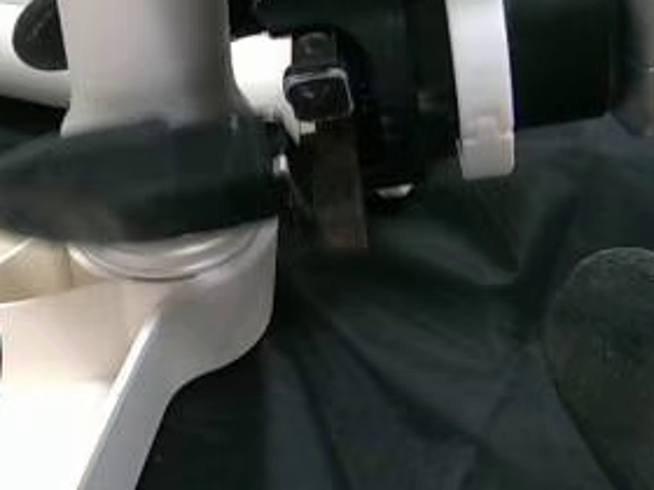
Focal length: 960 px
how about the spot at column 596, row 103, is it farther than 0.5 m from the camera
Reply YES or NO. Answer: NO
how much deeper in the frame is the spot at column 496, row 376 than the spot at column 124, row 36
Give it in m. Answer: 0.049 m
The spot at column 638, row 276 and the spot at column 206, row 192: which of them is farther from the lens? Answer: the spot at column 206, row 192
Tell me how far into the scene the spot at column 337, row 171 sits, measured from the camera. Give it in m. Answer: 0.195 m
